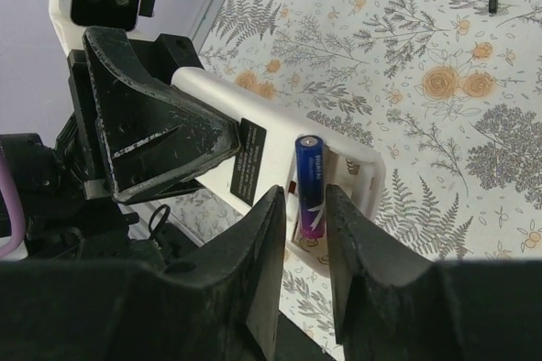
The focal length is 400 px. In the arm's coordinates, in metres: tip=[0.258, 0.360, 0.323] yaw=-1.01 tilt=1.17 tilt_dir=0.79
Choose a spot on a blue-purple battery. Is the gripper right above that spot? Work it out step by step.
Blue-purple battery: at (310, 146)
Going straight down, the gripper lands at: (305, 194)
Gap right in the picture ≈ 0.009 m
Gap up in the picture ≈ 0.014 m
Picture right, in the arm's axes = (cos(yaw), sin(yaw)) = (cos(-1.01), sin(-1.01)) = (0.532, -0.847)
Picture up, in the arm's axes = (-sin(yaw), cos(yaw)) = (0.847, 0.532)
Move = gap right · picture right + gap up · picture up = 0.009 · (0.532, -0.847) + 0.014 · (0.847, 0.532) = (0.017, 0.000) m
Target = tip + move = (0.258, 0.360) + (0.017, 0.000) = (0.275, 0.360) m
Length of the move = √(0.017² + 0.000²) = 0.017 m
Lined up (within 0.02 m)? 0.017 < 0.02, so yes
